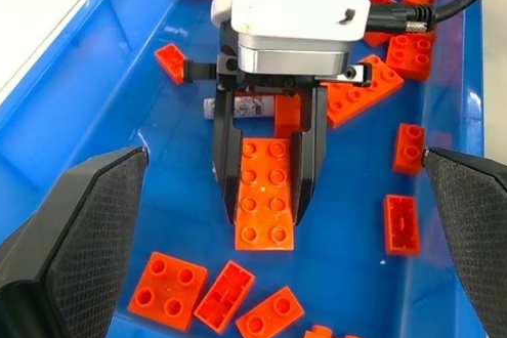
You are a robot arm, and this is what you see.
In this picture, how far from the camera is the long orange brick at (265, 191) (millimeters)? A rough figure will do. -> 214
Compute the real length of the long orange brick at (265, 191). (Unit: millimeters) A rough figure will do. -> 61
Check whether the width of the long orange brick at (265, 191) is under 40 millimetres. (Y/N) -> Y
